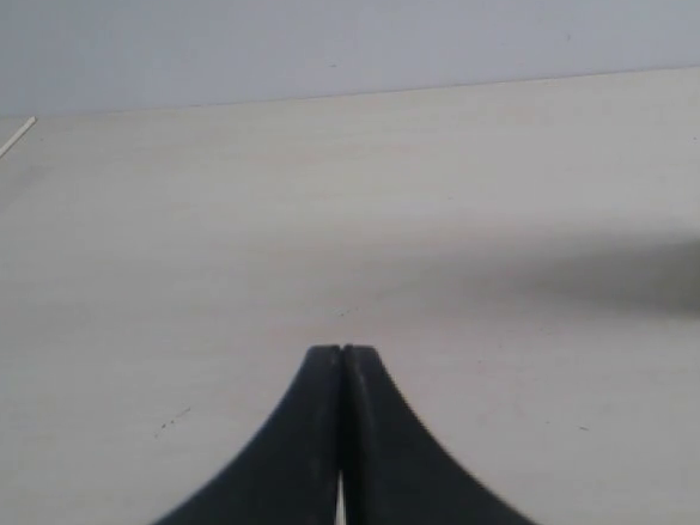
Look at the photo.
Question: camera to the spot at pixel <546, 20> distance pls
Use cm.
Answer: Around 62.0 centimetres.

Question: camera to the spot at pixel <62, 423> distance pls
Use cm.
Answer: Around 33.7 centimetres.

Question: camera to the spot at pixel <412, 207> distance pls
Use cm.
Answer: Around 47.4 centimetres.

